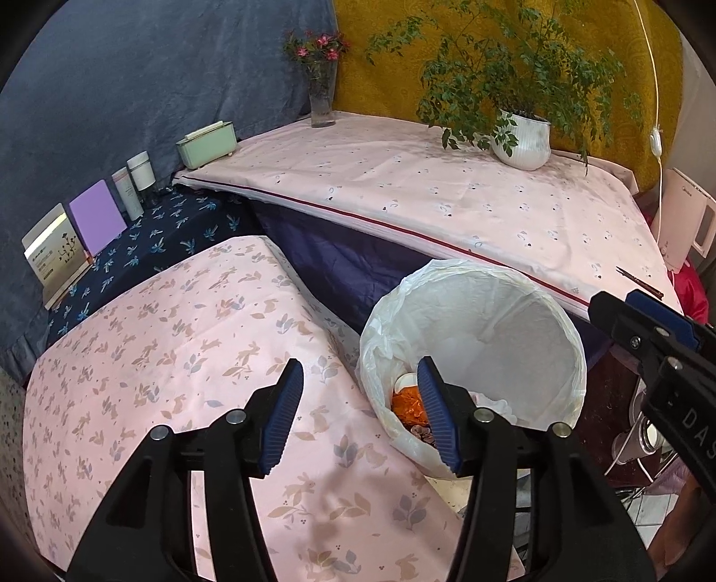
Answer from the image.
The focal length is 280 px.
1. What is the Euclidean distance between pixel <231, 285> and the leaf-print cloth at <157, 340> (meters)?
Looks like 0.137 m.
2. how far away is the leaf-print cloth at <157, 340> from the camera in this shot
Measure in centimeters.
The depth is 30.1 cm.
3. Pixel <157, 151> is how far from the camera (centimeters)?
The depth is 68.7 cm.
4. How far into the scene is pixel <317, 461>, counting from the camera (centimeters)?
Depth: 20.0 cm.
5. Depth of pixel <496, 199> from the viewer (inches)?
About 17.0 in.
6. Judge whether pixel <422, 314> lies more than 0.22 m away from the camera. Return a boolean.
true
